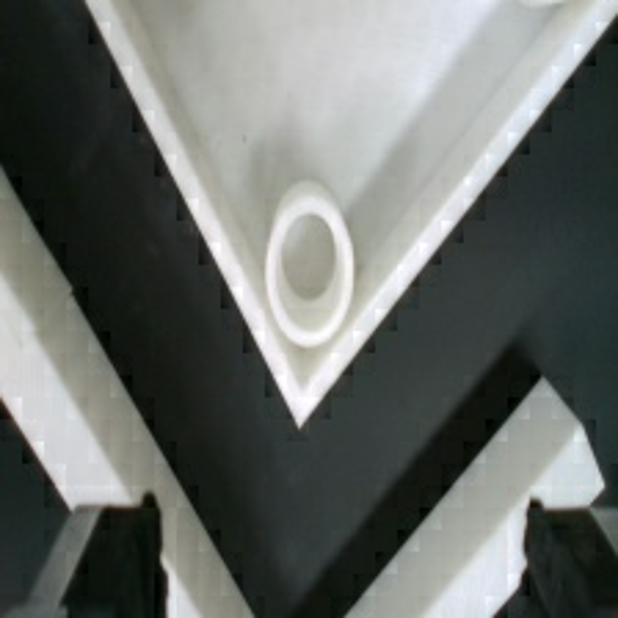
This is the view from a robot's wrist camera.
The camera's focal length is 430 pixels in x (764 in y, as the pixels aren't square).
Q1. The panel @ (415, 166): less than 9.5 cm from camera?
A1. no

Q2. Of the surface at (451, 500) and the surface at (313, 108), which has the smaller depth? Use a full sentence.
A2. Between the surface at (451, 500) and the surface at (313, 108), the one that comes first in depth is the surface at (313, 108).

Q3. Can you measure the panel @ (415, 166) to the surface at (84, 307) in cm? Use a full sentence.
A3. The vector from the panel @ (415, 166) to the surface at (84, 307) has a length of 14.6 cm.

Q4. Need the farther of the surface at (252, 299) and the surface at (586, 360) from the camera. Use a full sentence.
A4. Out of the surface at (252, 299) and the surface at (586, 360), the one further from the camera is the surface at (586, 360).

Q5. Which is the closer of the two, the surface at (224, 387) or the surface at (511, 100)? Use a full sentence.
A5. Of the surface at (224, 387) and the surface at (511, 100), the lower depth value goes to the surface at (511, 100).

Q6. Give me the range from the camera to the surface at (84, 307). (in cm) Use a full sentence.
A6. The distance between the lens and the surface at (84, 307) is 18.8 cm.

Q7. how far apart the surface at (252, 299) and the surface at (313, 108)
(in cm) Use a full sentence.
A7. The distance separating the surface at (252, 299) and the surface at (313, 108) is roughly 5.1 cm.

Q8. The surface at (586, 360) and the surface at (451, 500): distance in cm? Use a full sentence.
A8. The distance separating the surface at (586, 360) and the surface at (451, 500) is roughly 7.3 cm.

